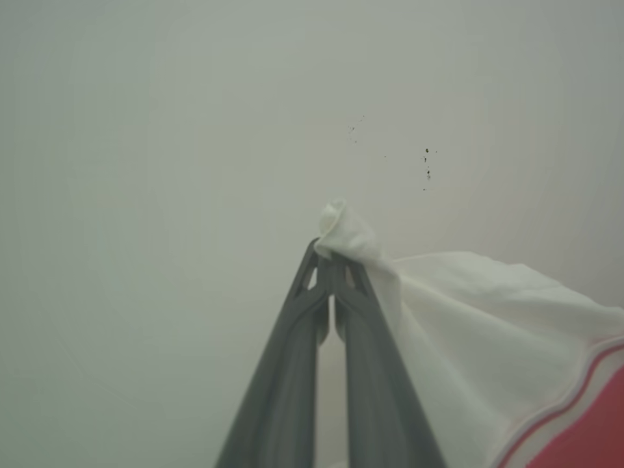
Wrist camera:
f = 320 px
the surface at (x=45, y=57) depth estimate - 417mm.
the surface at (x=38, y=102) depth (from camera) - 414mm.
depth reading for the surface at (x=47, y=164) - 403mm.
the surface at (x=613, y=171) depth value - 363mm.
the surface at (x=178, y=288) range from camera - 397mm.
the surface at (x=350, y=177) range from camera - 387mm.
